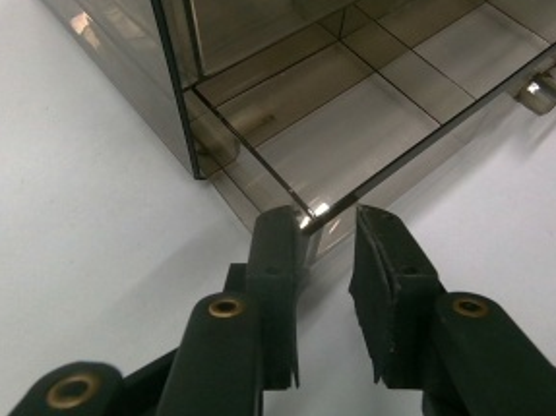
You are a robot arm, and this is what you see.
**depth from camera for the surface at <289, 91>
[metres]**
Around 0.158 m.

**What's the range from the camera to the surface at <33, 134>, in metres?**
The camera is 0.146 m from the surface at <33, 134>.

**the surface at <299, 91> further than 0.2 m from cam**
nope

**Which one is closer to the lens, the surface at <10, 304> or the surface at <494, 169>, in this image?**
The surface at <10, 304>, it seems.

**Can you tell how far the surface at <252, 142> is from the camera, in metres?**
The surface at <252, 142> sits about 0.146 m away.

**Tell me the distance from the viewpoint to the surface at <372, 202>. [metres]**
The depth is 0.112 m.

